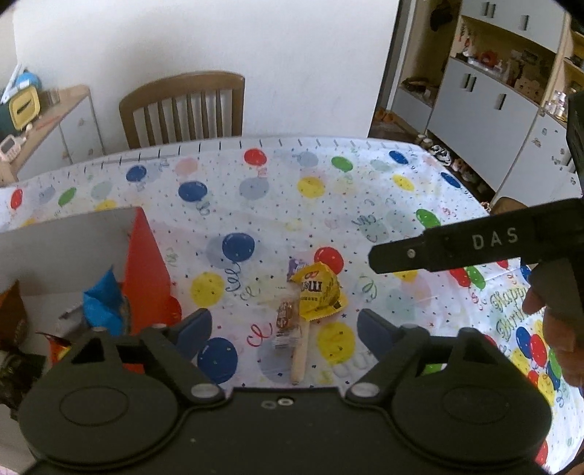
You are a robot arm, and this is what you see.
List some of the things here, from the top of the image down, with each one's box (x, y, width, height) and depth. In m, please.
white cabinet: [428, 58, 110, 132], 1.496 m
wooden chair: [119, 71, 126, 78], 0.741 m
white cabinet: [391, 87, 41, 46], 2.265 m
white cabinet: [59, 96, 44, 67], 0.682 m
shoe: [435, 149, 17, 18], 1.997 m
shoe: [461, 169, 19, 15], 1.875 m
wooden chair: [491, 197, 36, 18], 0.460 m
yellow candy packet: [291, 262, 57, 59], 0.248 m
blue candy wrapper: [83, 267, 40, 69], 0.161 m
wooden stick: [291, 317, 19, 68], 0.231 m

